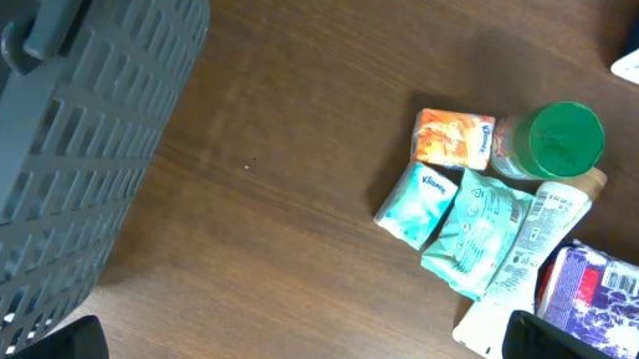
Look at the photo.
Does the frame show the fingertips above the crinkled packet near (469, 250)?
no
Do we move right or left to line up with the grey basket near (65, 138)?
left
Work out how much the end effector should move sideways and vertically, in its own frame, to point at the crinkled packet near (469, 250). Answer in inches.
right by 6.0 inches; down by 5.7 inches
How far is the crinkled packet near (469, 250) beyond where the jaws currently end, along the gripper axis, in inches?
9.8 inches
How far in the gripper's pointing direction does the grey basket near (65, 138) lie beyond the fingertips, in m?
0.127 meters
